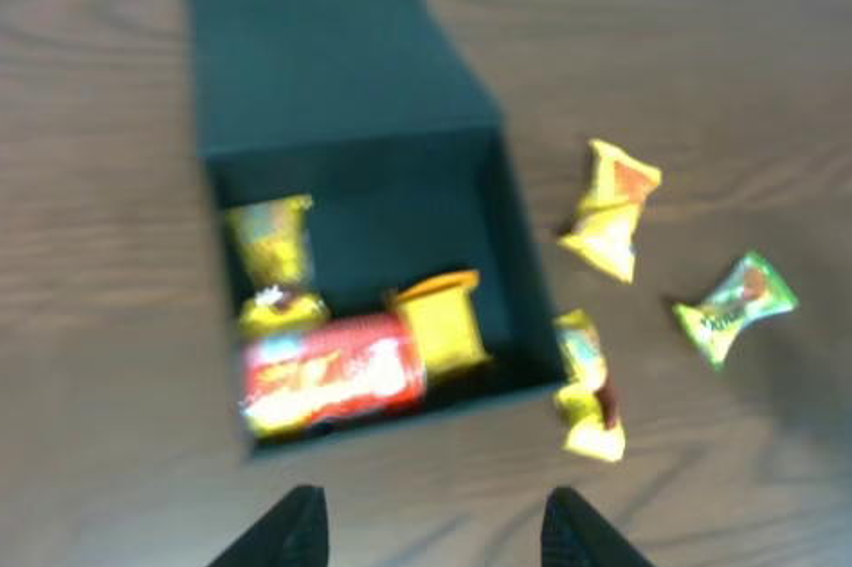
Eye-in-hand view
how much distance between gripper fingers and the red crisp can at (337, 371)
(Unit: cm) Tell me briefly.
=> The red crisp can at (337, 371) is 25.1 centimetres away.
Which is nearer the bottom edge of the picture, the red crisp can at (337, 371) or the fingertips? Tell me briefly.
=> The fingertips are closer to the bottom edge than the red crisp can at (337, 371).
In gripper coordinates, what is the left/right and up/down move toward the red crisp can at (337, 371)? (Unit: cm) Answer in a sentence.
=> It's 5.4 centimetres left and 11.1 centimetres down in the gripper's frame.
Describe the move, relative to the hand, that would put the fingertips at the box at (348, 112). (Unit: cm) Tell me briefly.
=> About 5.4 centimetres left, 2.0 centimetres up and 32.7 centimetres forward.
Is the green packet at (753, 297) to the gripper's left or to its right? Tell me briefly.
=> I'm going with right.
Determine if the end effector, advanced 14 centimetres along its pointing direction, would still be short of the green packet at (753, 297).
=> yes
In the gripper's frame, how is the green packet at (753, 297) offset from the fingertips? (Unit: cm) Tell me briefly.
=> It's 25.3 centimetres right, 12.2 centimetres down and 34.5 centimetres forward.
